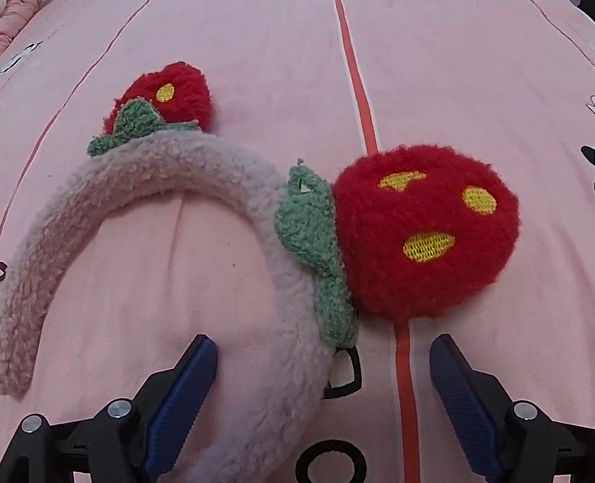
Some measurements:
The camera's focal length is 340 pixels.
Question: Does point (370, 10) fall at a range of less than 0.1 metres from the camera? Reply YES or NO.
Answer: NO

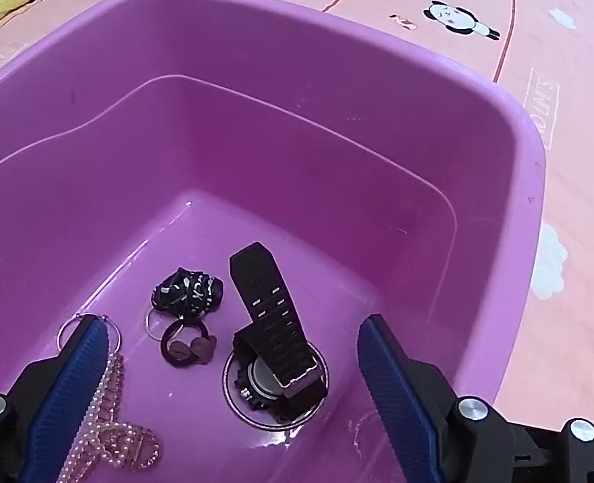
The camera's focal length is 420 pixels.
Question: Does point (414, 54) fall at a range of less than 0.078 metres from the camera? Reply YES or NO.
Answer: NO

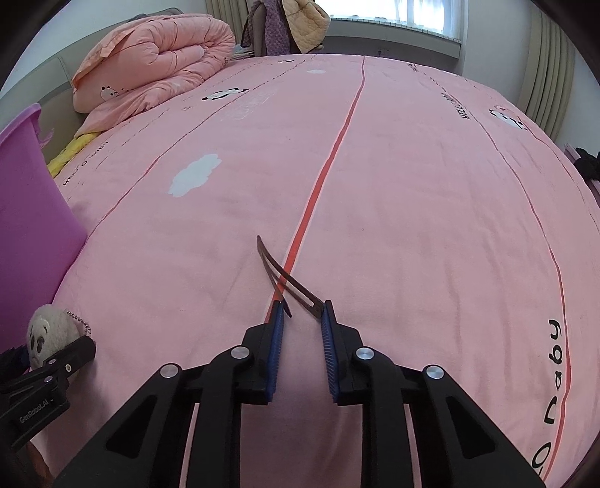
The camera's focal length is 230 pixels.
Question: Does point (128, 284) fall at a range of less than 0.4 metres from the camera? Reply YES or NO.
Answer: YES

